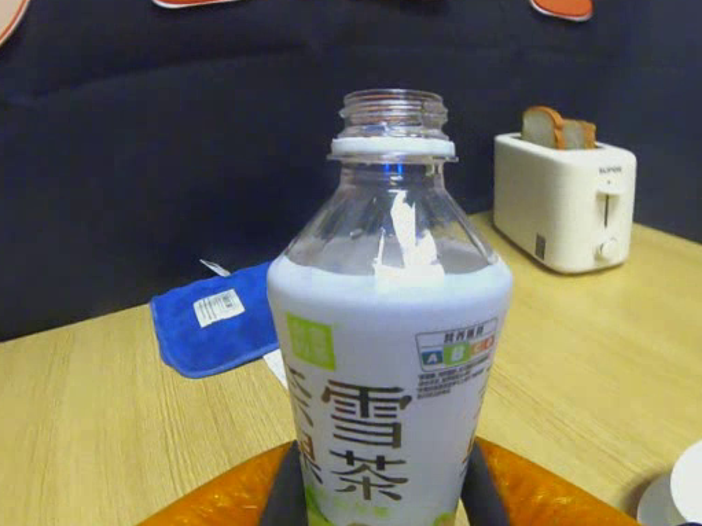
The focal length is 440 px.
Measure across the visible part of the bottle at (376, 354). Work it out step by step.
Real size ≈ 4.9 cm
Opposite edges: (286, 369), (500, 334)
Apparent size = √((500 - 286)² + (369 - 334)²) = 217 px
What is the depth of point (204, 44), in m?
0.397
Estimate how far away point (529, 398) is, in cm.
32.3
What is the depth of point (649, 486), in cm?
21.3
